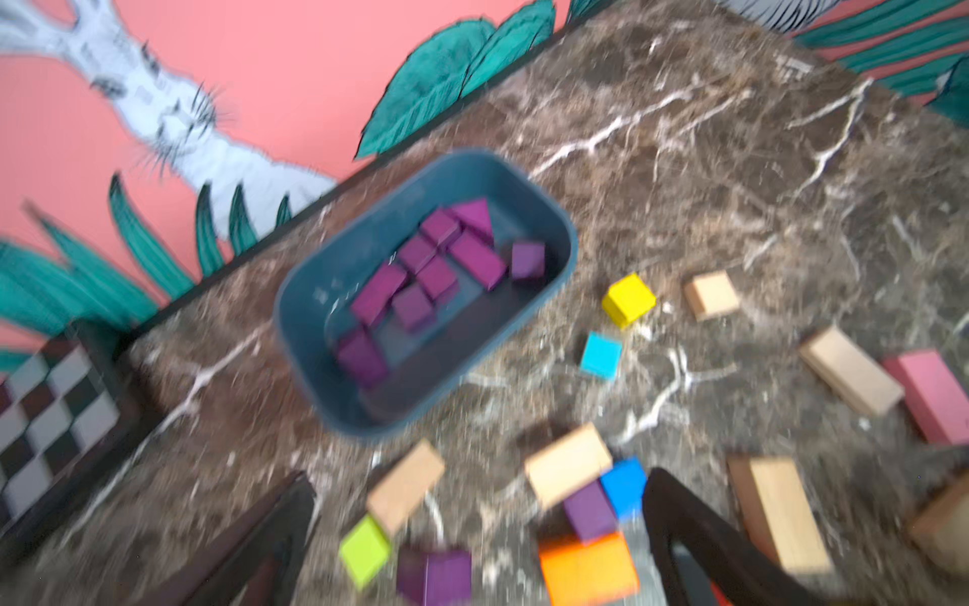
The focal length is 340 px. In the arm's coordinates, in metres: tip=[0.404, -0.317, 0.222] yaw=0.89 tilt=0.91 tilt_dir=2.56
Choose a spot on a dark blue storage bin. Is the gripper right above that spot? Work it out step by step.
Dark blue storage bin: at (429, 358)
Spot straight below the gripper: (506, 470)
Offset right in the image: about -0.068 m
Offset up in the image: about 0.088 m
Image right, in the arm's axes = (cos(yaw), sin(yaw)) = (cos(0.89), sin(0.89)) = (0.629, 0.777)
Image up, in the arm's axes = (-sin(yaw), cos(yaw)) = (-0.777, 0.629)
Move = offset right * image right + offset up * image up = -0.068 * (0.629, 0.777) + 0.088 * (-0.777, 0.629) = (-0.111, 0.003) m
Goal = tip + move = (0.404, -0.317) + (-0.111, 0.003) = (0.293, -0.314) m
Length of the move = sqrt((-0.111)^2 + 0.003^2) = 0.111 m
Lined up (within 0.02 m)? 0.111 >= 0.02, so no
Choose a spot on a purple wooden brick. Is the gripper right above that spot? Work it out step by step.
Purple wooden brick: at (432, 575)
Spot straight below the gripper: (506, 470)
Offset right in the image: about -0.053 m
Offset up in the image: about -0.062 m
Image right, in the arm's axes = (cos(yaw), sin(yaw)) = (cos(0.89), sin(0.89)) = (0.629, 0.777)
Image up, in the arm's axes = (-sin(yaw), cos(yaw)) = (-0.777, 0.629)
Move = offset right * image right + offset up * image up = -0.053 * (0.629, 0.777) + (-0.062) * (-0.777, 0.629) = (0.015, -0.080) m
Goal = tip + move = (0.404, -0.317) + (0.015, -0.080) = (0.419, -0.397) m
Length of the move = sqrt(0.015^2 + (-0.080)^2) = 0.081 m
Lined up (within 0.02 m)? 0.081 >= 0.02, so no
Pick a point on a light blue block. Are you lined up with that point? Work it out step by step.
Light blue block: at (603, 350)
Spot straight below the gripper: (506, 470)
Offset right in the image: about 0.087 m
Offset up in the image: about 0.088 m
Image right, in the arm's axes = (cos(yaw), sin(yaw)) = (cos(0.89), sin(0.89)) = (0.629, 0.777)
Image up, in the arm's axes = (-sin(yaw), cos(yaw)) = (-0.777, 0.629)
Move = offset right * image right + offset up * image up = 0.087 * (0.629, 0.777) + 0.088 * (-0.777, 0.629) = (-0.014, 0.123) m
Goal = tip + move = (0.404, -0.317) + (-0.014, 0.123) = (0.390, -0.194) m
Length of the move = sqrt((-0.014)^2 + 0.123^2) = 0.124 m
Lined up (within 0.02 m)? 0.124 >= 0.02, so no
